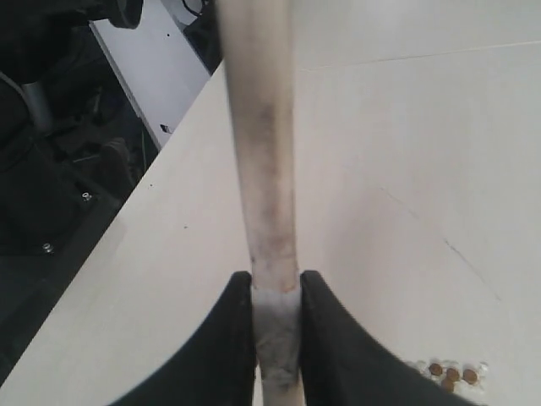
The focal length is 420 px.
which farther pixel (208, 41) vs pixel (433, 236):
pixel (208, 41)
which farther pixel (415, 226) vs pixel (142, 103):
pixel (142, 103)
which farther pixel (382, 61) vs pixel (155, 353):
pixel (382, 61)
3D distance between pixel (142, 103) and pixel (208, 41):
12.4in
pixel (155, 353) → pixel (433, 236) length:
9.5in
camera range to pixel (538, 331):
10.8in
dist pixel (382, 61) to pixel (538, 331):
16.9in
